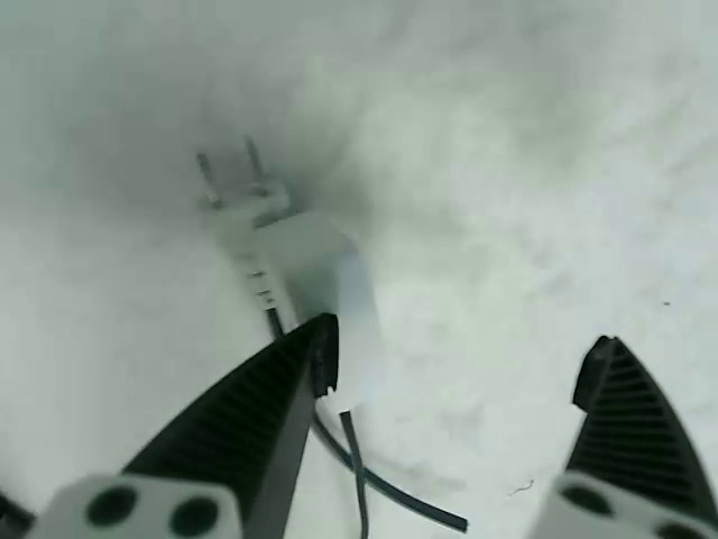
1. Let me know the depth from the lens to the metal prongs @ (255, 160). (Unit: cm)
It's 15.3 cm away.
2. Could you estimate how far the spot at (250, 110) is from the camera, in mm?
About 147 mm.
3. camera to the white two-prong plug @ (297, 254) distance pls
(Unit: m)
I'd estimate 0.141 m.
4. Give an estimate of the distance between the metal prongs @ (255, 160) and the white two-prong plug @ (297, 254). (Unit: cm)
3.4 cm
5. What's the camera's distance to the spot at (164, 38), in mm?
Roughly 139 mm.
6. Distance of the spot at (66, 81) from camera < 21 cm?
yes
